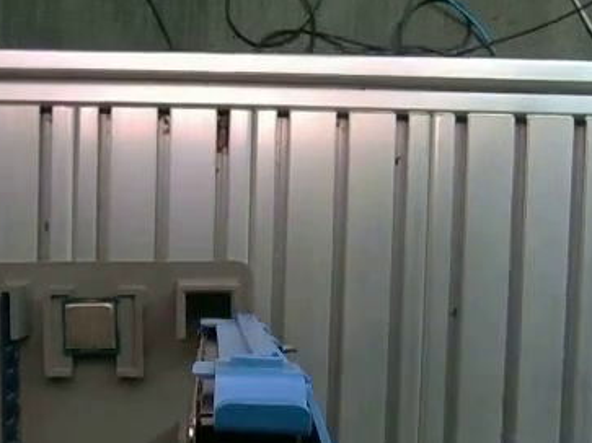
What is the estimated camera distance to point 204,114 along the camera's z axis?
43.9 cm

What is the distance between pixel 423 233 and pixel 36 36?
3.469 feet

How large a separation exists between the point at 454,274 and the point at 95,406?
10.21 inches

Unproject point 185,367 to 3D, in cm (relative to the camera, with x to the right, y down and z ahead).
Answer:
(-7.3, 9.7, 41.8)

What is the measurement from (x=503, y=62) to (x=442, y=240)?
0.409ft

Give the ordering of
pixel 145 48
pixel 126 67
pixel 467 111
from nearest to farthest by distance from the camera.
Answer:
pixel 126 67
pixel 467 111
pixel 145 48

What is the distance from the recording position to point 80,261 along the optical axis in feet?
1.368

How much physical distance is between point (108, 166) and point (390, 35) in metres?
1.005

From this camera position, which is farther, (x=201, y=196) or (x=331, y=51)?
(x=331, y=51)

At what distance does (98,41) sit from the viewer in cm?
126.0

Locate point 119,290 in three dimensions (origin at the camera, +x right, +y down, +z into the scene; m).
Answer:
(-0.115, 0.045, 0.410)

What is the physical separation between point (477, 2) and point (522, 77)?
973 mm

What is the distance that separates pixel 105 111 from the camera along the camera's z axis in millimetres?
436

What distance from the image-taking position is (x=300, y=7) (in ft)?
4.308

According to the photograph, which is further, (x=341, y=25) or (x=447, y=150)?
(x=341, y=25)

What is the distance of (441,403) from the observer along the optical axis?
450mm

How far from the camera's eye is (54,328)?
402 mm

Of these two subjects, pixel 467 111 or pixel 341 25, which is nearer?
pixel 467 111

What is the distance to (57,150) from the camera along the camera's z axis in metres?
0.426

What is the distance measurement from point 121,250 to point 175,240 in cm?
3.7

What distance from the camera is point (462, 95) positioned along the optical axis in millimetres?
460

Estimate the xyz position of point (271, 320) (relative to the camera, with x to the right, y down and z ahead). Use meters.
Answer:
(-0.017, 0.067, 0.438)

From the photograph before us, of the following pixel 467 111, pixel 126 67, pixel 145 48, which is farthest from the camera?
pixel 145 48
